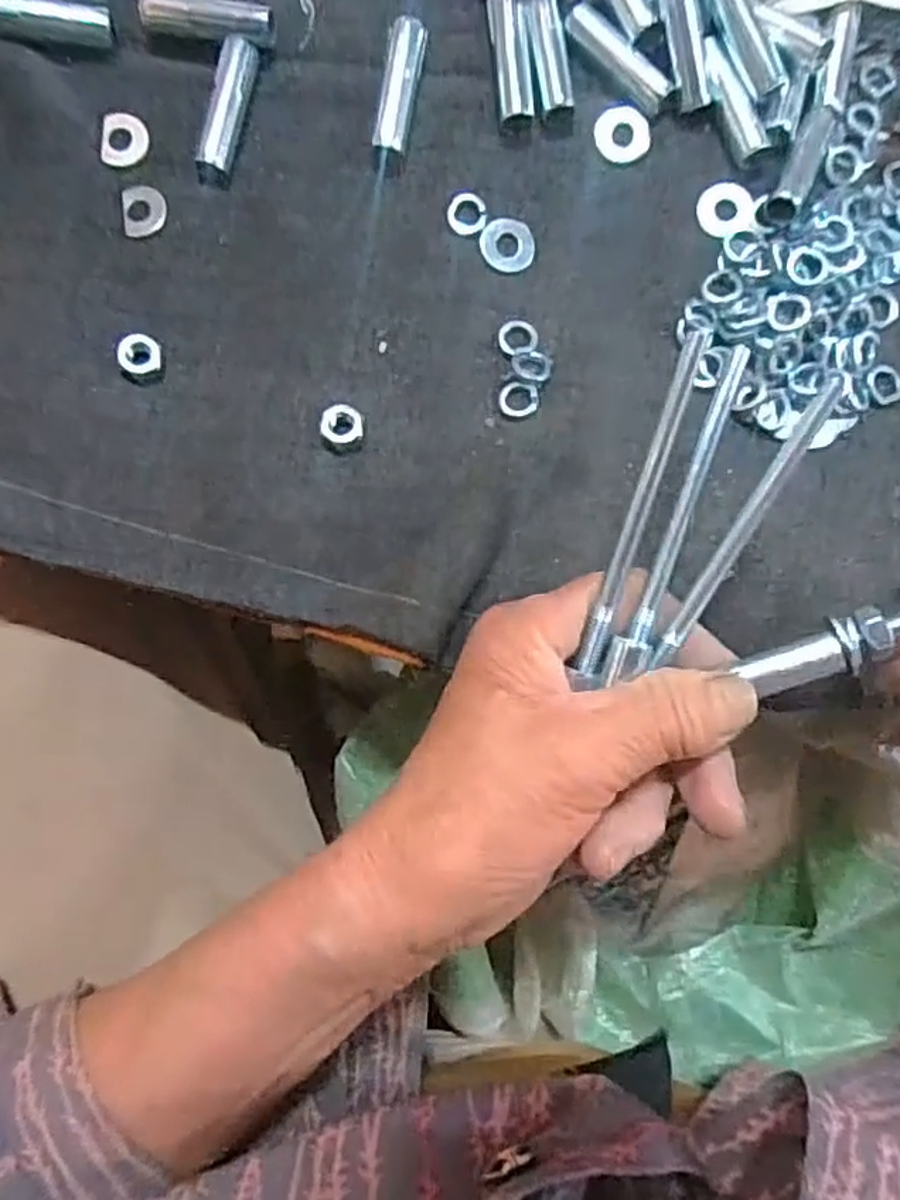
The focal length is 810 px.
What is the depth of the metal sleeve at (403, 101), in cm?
27.2
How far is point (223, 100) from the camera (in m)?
0.269
